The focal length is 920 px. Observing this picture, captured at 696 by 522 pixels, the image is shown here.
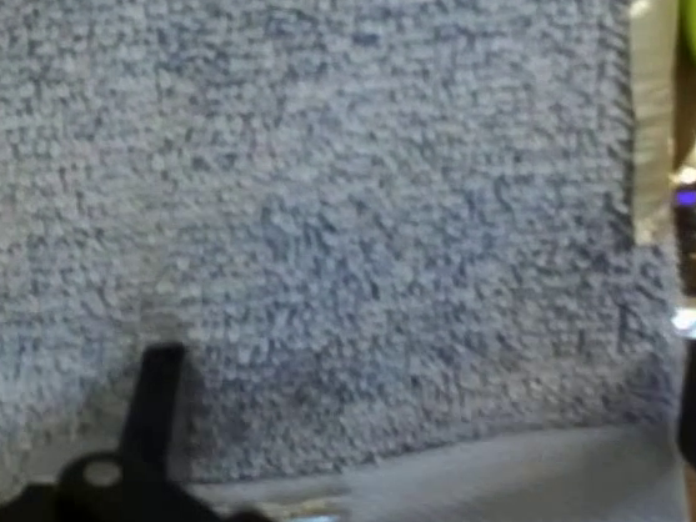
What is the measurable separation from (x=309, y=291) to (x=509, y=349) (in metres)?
0.037

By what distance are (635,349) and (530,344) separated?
0.018 metres

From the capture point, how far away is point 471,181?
15.8 centimetres

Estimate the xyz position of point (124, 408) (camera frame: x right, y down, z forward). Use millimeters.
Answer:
(-39, 26, 157)

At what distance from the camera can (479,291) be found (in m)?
0.161

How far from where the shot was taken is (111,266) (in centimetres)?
15.3

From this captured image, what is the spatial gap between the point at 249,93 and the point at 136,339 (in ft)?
0.151

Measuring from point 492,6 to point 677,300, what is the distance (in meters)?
0.060

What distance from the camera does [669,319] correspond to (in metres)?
0.163

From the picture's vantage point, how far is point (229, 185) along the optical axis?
0.152m

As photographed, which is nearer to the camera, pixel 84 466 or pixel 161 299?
pixel 84 466

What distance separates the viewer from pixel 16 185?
14.8 centimetres

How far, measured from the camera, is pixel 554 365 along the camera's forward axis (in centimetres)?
16.4

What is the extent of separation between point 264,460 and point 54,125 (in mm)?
68

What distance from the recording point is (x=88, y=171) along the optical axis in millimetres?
150

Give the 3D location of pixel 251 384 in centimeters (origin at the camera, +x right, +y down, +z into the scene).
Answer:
(-1.7, 2.2, 15.9)

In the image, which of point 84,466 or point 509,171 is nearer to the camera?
point 84,466

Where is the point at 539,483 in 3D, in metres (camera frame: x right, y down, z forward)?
(0.034, 0.040, 0.164)

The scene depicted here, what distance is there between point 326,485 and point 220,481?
19 mm

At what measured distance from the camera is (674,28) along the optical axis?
0.157m
